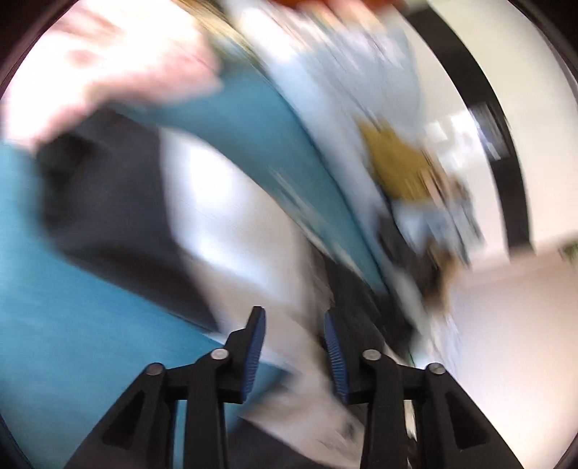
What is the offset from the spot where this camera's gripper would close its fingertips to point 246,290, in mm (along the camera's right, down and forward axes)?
(-45, 5, 88)

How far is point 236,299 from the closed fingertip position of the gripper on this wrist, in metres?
0.096

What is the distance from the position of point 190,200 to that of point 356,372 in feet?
0.660

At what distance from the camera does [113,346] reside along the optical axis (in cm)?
12.4

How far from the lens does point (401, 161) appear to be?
0.442m

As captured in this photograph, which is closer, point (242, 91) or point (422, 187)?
point (242, 91)

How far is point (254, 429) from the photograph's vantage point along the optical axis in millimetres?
171

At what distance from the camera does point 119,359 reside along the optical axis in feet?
0.405

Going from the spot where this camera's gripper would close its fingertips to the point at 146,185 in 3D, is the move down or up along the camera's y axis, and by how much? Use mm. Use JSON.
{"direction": "up", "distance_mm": 96}

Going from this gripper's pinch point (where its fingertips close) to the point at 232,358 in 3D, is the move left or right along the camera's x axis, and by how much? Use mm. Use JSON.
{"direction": "left", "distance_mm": 23}

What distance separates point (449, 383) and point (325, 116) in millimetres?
422

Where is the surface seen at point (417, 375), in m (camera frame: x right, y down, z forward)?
(0.049, 0.048, 0.065)

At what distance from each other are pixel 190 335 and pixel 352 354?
154 mm

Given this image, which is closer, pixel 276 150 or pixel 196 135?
pixel 196 135

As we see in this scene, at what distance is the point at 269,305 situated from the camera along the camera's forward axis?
230 millimetres

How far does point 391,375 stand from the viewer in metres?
0.063

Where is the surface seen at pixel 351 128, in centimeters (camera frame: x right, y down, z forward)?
(12.8, -26.1, 40.9)

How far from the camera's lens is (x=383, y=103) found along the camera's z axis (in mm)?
611

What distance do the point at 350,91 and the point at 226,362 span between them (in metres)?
0.693

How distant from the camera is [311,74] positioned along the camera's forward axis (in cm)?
35.0

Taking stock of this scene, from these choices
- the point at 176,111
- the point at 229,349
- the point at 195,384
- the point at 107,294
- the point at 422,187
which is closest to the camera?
the point at 195,384

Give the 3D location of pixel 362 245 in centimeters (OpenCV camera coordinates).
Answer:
(14.0, -1.1, 42.2)

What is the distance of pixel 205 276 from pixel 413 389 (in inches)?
7.26

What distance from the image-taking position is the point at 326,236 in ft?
1.130

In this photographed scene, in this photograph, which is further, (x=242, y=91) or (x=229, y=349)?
(x=242, y=91)

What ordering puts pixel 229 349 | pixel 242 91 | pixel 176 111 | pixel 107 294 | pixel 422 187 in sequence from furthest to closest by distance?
pixel 422 187 → pixel 242 91 → pixel 176 111 → pixel 107 294 → pixel 229 349

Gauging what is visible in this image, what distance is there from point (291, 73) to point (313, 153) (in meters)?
0.173
